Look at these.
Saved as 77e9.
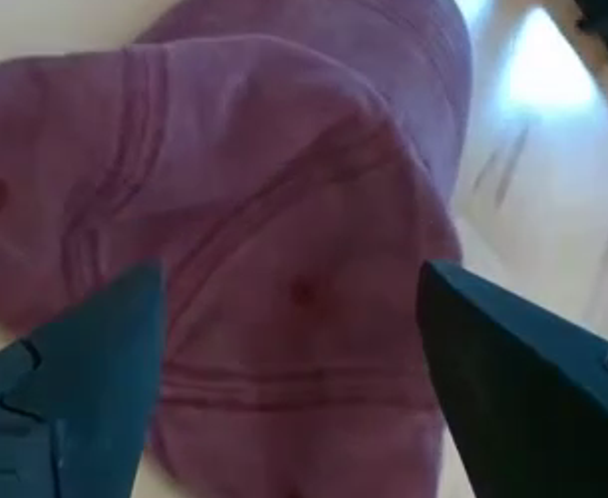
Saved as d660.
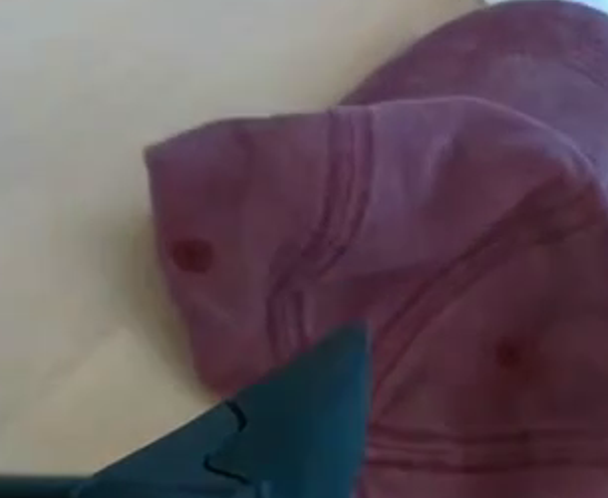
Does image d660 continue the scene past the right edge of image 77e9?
no
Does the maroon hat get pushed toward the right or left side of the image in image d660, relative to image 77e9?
right
